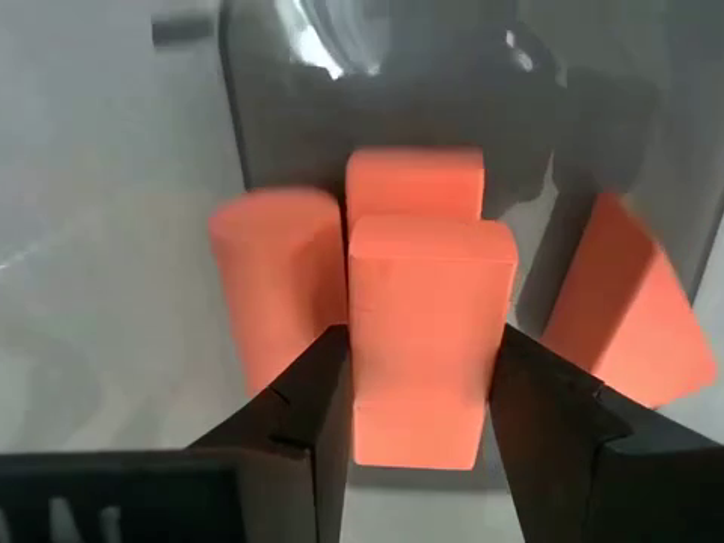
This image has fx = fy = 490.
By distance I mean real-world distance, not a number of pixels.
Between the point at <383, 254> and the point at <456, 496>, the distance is 5 in.
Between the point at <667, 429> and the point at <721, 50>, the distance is 4 in.
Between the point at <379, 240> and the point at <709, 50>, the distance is 3 in.
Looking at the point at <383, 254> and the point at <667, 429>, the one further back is the point at <383, 254>.
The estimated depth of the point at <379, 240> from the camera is 3 in.
